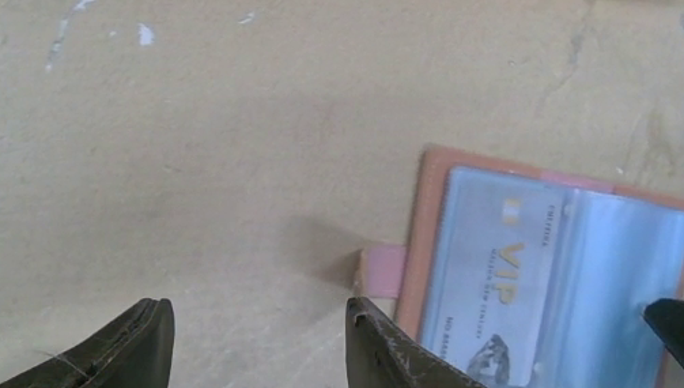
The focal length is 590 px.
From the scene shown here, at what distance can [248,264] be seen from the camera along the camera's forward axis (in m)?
0.22

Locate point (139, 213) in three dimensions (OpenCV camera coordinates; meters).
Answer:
(-0.071, 0.007, 0.199)

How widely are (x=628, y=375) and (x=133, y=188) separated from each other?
9.67 inches

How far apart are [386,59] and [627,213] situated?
5.35 inches

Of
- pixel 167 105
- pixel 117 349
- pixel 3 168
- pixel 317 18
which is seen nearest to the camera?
pixel 117 349

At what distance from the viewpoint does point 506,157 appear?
0.26 metres

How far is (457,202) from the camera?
25.1 centimetres

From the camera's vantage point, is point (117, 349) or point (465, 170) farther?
point (465, 170)

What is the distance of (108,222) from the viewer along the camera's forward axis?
0.640 feet

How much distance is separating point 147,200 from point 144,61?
48 millimetres

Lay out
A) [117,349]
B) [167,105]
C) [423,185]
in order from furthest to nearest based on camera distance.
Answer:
1. [423,185]
2. [167,105]
3. [117,349]

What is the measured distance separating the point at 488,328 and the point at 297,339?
89 mm

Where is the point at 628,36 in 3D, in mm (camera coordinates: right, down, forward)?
(132, -73, 285)

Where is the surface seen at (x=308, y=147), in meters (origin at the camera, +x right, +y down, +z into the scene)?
(-0.014, -0.017, 0.224)

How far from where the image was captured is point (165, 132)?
0.20m

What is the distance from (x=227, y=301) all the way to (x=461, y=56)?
0.14 m

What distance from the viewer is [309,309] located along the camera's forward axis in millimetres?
229

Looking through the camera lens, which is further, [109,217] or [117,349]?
[109,217]

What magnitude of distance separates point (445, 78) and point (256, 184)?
9.1 cm

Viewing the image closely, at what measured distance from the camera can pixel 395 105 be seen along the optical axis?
0.24 meters

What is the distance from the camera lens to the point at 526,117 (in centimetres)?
26.5

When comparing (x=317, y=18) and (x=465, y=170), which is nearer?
(x=317, y=18)

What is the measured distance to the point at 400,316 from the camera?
0.804 feet
